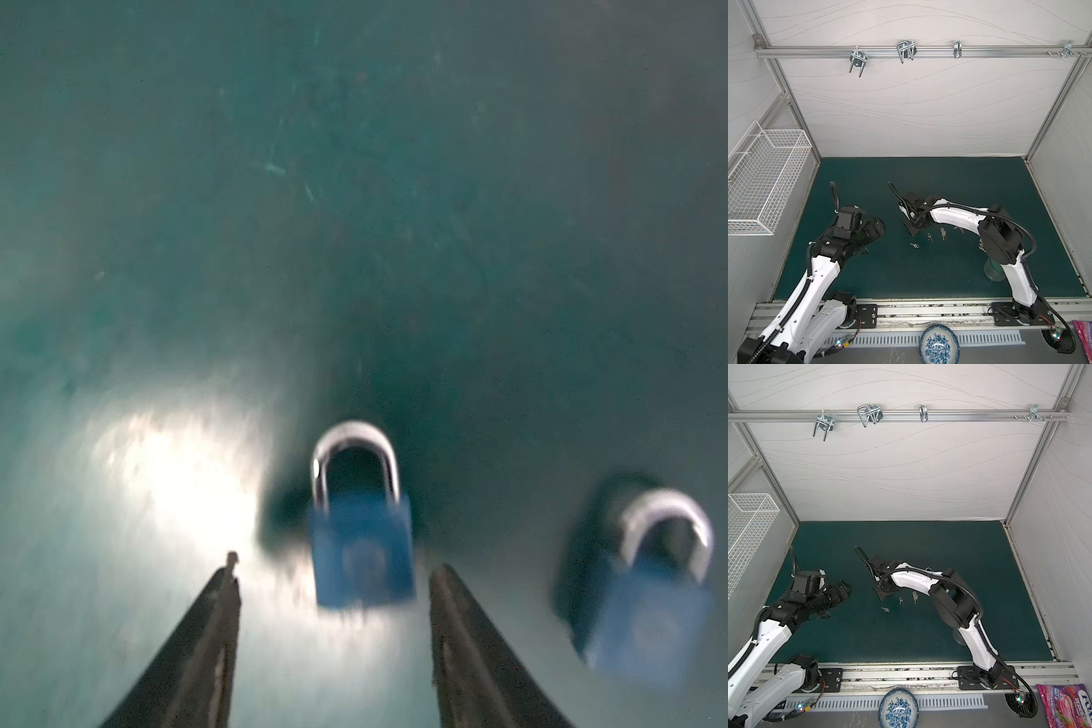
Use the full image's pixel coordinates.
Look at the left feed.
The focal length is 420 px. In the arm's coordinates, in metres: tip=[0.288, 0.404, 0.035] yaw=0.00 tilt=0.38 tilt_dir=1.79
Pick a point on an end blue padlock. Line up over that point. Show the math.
End blue padlock: at (361, 554)
Where the gripper would land: (332, 579)
Error right in the picture ≈ 0.006 m
Error up in the picture ≈ 0.006 m
Picture right, in the arm's axes = (cos(yaw), sin(yaw)) = (cos(0.00), sin(0.00)) = (1.000, 0.000)
Picture up, in the arm's axes = (-sin(yaw), cos(yaw)) = (0.000, 1.000)
Move = error right · picture right + error up · picture up = 0.006 · (1.000, 0.000) + 0.006 · (0.000, 1.000) = (0.006, 0.006) m
Target = tip + move = (0.288, 0.404) + (0.006, 0.006) = (0.294, 0.410) m
Distance to move = √(0.006² + 0.006²) = 0.008 m
Lined up to begin with (within 0.02 m)? 0.008 < 0.02, so yes
